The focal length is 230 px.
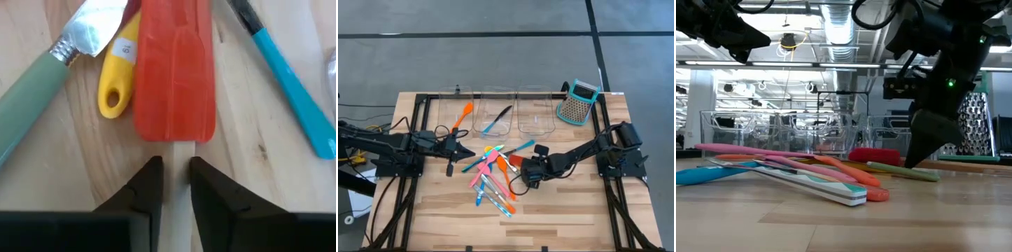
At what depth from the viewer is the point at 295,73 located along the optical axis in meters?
0.145

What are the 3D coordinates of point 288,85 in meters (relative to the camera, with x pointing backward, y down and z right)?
(-0.143, -0.025, 0.073)

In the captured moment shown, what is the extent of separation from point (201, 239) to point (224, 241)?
23mm

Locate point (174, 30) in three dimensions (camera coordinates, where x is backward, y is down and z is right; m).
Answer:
(-0.099, -0.042, 0.003)

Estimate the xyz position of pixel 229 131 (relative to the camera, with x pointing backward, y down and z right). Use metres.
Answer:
(-0.133, 0.003, 0.035)

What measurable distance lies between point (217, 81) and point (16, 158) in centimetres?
10.9

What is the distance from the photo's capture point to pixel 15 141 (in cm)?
9.2

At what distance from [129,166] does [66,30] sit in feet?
0.223

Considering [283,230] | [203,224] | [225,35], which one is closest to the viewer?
[283,230]

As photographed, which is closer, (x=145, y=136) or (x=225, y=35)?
(x=145, y=136)

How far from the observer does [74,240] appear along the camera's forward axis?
3.4cm

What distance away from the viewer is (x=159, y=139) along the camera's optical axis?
3.79 inches

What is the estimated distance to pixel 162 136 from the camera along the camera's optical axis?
0.314 feet

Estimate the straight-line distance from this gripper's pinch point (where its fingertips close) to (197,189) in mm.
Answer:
22

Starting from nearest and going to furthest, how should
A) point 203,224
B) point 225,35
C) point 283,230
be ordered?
point 283,230, point 203,224, point 225,35

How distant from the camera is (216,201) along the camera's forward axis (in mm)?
70

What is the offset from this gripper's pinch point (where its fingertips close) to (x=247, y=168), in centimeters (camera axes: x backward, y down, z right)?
(-2.6, 0.6, 4.2)

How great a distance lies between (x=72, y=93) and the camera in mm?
104

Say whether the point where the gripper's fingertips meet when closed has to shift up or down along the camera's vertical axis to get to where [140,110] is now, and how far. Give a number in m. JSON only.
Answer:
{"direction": "up", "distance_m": 0.025}

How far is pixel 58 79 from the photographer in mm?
98

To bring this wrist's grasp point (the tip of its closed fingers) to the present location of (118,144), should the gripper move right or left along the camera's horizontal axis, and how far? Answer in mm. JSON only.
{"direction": "left", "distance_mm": 29}

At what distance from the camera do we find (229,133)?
13.3cm

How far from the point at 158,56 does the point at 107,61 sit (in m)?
0.024

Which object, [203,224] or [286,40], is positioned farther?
[286,40]

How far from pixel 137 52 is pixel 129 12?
2.2 centimetres

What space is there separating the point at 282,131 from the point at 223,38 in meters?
0.068

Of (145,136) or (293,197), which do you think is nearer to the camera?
(145,136)
